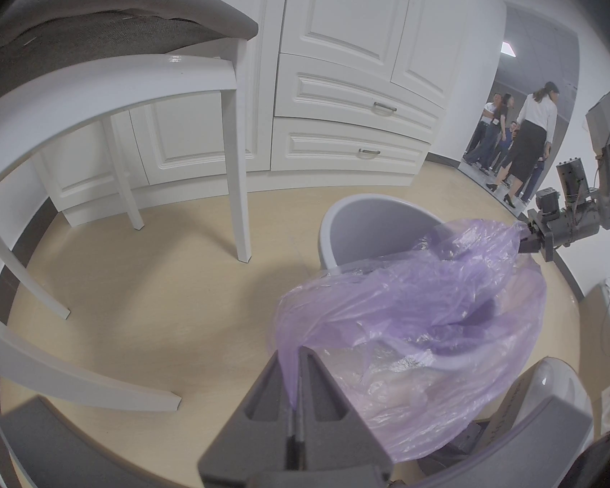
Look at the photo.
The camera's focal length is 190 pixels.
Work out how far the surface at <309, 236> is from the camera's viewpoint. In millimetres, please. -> 536
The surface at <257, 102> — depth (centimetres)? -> 44.2
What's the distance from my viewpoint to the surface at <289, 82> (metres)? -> 0.428
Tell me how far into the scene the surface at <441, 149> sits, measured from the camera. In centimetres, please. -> 159.1
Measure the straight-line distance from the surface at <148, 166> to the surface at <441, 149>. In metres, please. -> 2.343
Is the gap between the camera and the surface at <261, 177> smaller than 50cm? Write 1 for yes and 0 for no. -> 0
